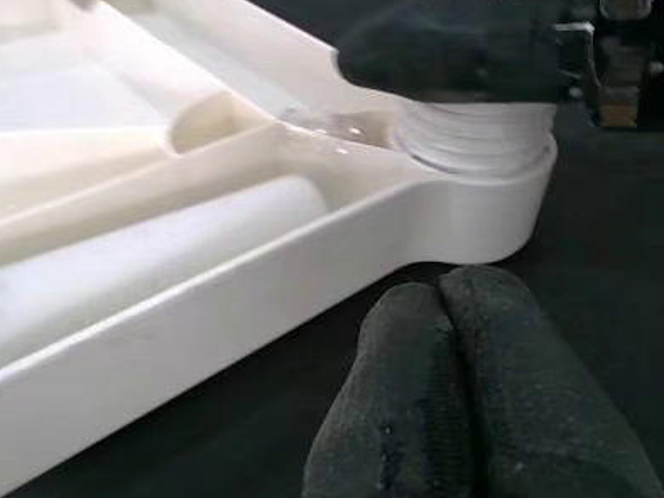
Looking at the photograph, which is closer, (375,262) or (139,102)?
(375,262)

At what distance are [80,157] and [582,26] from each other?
16.7 cm

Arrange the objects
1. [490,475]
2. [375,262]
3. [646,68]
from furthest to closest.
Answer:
[375,262], [646,68], [490,475]

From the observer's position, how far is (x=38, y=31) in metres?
0.393

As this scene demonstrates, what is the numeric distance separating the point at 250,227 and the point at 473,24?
0.088 m

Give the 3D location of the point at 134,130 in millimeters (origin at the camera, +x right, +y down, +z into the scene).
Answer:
(-65, -39, 234)

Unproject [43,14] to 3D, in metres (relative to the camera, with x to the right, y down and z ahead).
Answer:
(-0.159, -0.130, 0.389)

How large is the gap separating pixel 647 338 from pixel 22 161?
8.61 inches

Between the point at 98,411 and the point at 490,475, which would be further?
the point at 98,411

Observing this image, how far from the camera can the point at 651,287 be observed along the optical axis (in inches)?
9.17

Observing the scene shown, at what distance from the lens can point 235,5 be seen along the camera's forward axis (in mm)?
346

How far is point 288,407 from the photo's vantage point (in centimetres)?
20.1

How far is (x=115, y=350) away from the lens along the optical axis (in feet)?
0.562

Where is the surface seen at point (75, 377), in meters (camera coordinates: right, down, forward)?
(-0.060, 0.030, 0.168)

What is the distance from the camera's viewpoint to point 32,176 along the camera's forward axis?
0.245 metres

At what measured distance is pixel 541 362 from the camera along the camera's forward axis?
0.225 feet

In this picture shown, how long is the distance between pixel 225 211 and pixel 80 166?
6.4 cm

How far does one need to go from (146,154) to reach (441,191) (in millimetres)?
100

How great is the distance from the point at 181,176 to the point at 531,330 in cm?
16.9

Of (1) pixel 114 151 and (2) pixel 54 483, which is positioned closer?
(2) pixel 54 483

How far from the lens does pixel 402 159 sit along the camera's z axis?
22.1 centimetres

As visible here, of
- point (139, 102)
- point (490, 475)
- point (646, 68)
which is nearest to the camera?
point (490, 475)

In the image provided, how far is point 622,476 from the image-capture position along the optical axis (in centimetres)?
5.7
